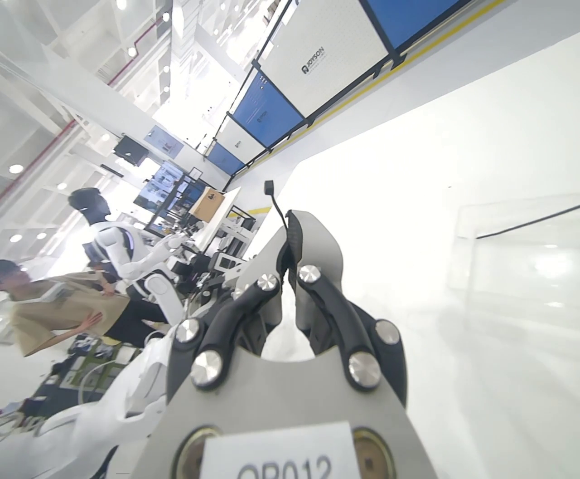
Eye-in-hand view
1. Let me know the depth of pixel column 255, row 93. No need to be exact.
2.80 metres
2. Length of the straight line joining pixel column 128, row 236 and pixel column 255, row 93? No need to be exact.
2.47 metres
3. Which is farther away in this picture, pixel column 462, row 160 or pixel column 128, row 236?
pixel column 128, row 236
4. Which object, pixel column 110, row 258 or pixel column 465, row 320, has more distance to the camera?
pixel column 110, row 258
5. Is distance camera to pixel column 292, row 156 smaller than 4 metres?
yes
6. Give me the range from the camera to pixel column 537, row 193. No need to be exact.
0.21 metres
7. what is distance between pixel column 465, row 320 and pixel column 537, row 193
No need to be exact.
0.15 metres
